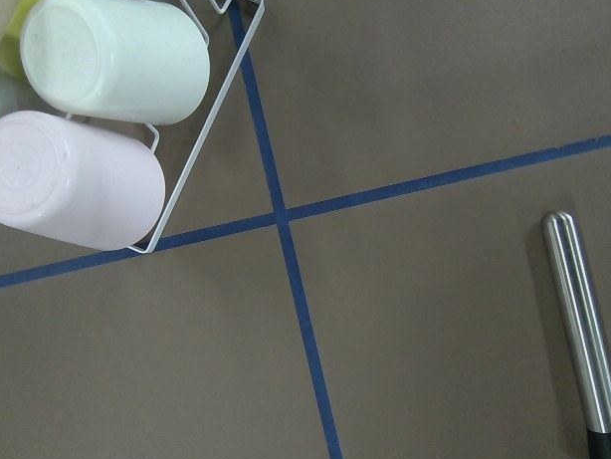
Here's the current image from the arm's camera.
Operator: Check: the spot at pixel <102, 421> nearer than 800 millimetres to camera? (yes/no)
Robot: Yes
Operator: depth of the spot at pixel <479, 421>
Robot: 376 millimetres
Operator: Distance of the spot at pixel <528, 162> relative to the spot at pixel <390, 179>?
Robot: 115 millimetres
Operator: Measure the straight-line distance from the spot at pixel <565, 52> to the spot at pixel <386, 211>.
Robot: 199 millimetres
